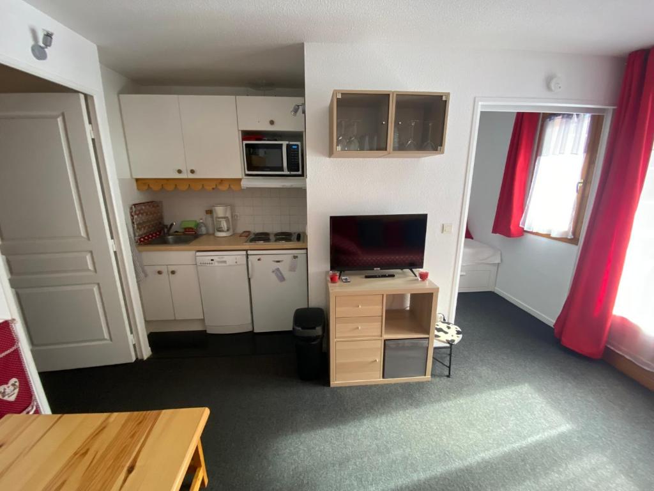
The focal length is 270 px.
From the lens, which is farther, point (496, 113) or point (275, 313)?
point (496, 113)

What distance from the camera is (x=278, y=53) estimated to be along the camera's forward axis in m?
2.06

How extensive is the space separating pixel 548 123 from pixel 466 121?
150cm

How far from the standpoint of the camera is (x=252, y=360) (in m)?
2.36

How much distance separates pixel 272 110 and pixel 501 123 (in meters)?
2.95

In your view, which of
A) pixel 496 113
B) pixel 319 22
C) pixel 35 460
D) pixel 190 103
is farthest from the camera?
pixel 496 113

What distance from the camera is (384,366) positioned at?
2066 mm

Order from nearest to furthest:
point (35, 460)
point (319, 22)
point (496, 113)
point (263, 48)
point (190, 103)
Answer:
point (35, 460)
point (319, 22)
point (263, 48)
point (190, 103)
point (496, 113)

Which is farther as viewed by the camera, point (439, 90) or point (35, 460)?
point (439, 90)

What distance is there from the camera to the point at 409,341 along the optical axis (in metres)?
2.02

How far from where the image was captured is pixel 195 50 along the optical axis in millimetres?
2008

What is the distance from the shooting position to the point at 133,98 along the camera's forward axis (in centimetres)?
242

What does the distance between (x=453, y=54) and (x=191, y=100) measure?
224 cm

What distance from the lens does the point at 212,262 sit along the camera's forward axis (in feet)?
8.27

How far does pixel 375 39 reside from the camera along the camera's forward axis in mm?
1873

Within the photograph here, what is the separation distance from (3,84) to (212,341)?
98.2 inches

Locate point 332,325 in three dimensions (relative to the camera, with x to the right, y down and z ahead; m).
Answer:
(0.04, 0.58, 1.95)

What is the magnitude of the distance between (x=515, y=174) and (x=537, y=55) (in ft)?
4.55

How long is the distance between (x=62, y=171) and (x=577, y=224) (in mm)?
4364

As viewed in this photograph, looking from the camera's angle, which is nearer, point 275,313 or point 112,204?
point 112,204

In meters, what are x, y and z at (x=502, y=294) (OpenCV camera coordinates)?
(2.31, 0.64, 3.51)

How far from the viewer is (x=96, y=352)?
2244mm

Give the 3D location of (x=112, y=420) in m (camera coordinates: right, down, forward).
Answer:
(-0.75, 0.61, 0.93)
